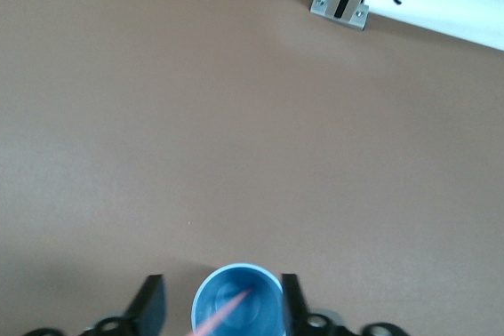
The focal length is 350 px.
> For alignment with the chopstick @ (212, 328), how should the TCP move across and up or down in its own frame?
0.7 inches left, 4.2 inches down
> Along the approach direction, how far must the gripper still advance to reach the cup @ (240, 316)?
7.4 inches
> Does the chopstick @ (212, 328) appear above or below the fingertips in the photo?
below
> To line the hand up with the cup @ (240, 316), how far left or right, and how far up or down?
0.3 inches right, 4.9 inches down
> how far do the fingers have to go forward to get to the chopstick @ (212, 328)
5.4 inches
